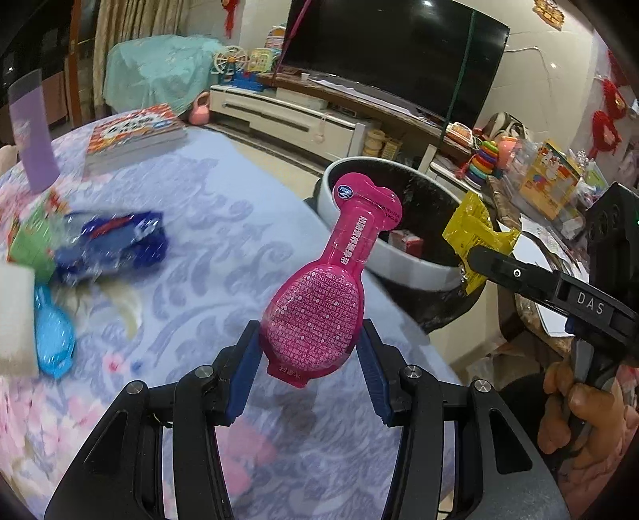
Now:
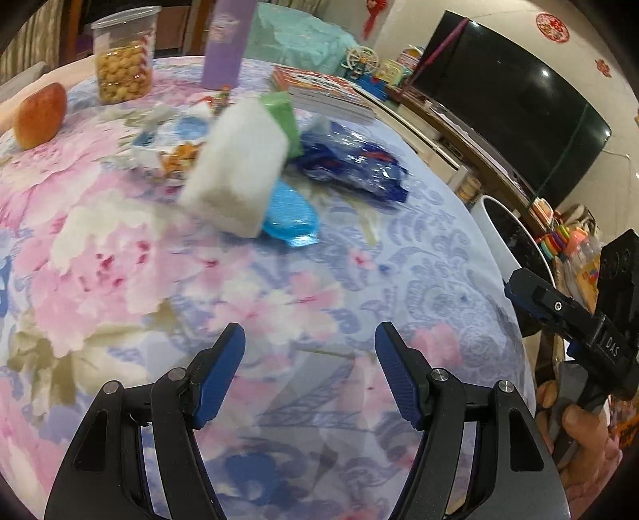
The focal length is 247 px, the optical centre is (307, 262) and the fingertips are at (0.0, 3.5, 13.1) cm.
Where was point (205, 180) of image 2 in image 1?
out of view
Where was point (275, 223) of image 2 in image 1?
[42, 360]
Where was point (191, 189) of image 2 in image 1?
out of view
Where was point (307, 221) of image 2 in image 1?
[58, 347]
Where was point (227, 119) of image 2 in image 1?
out of view
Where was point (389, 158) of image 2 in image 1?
[119, 222]
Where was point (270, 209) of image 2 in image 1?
[36, 348]
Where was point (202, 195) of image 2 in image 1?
out of view
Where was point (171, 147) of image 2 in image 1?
out of view
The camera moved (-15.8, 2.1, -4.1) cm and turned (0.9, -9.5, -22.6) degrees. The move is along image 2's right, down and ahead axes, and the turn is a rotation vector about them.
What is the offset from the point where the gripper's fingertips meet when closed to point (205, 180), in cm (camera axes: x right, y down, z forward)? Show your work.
In image 1: out of view, so can't triangulate
Depth ~ 11.2 cm
Right of the camera ~ -5.1 cm
Down from the camera ~ -4.1 cm
Offset = (right, down, depth) - fingertips = (-5.1, -4.1, 11.2) - (0.0, 3.5, 13.1) = (-5.1, -7.6, -1.9) cm
Between the fingers? no
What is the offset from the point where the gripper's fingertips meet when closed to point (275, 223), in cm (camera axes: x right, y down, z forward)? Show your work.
In image 1: (42, 360)
Lens distortion: too large to triangulate
Depth ~ 15.0 cm
Right of the camera = (x - centre x) * depth / focal length = (275 - 307) * 15.0 / 247 = -1.9 cm
Down from the camera = (y - centre y) * depth / focal length = (223 - 262) * 15.0 / 247 = -2.4 cm
Offset = (right, down, depth) - fingertips = (-1.9, -2.4, 15.0) - (0.0, 3.5, 13.1) = (-1.9, -5.9, 1.9) cm
Between the fingers? no
